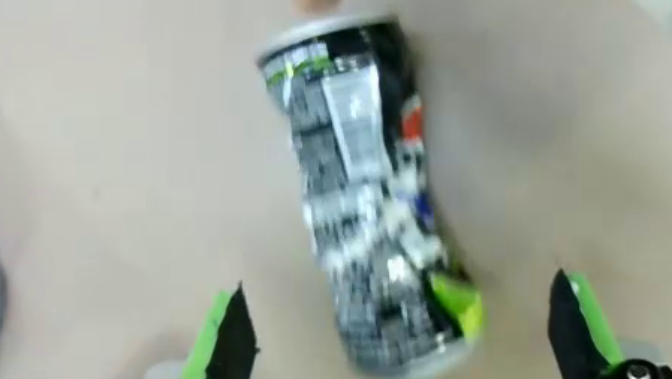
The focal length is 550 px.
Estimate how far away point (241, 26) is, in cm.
21.4
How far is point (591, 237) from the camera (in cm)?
19.9
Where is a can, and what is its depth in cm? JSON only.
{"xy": [407, 307], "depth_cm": 16.5}
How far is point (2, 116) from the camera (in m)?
0.23
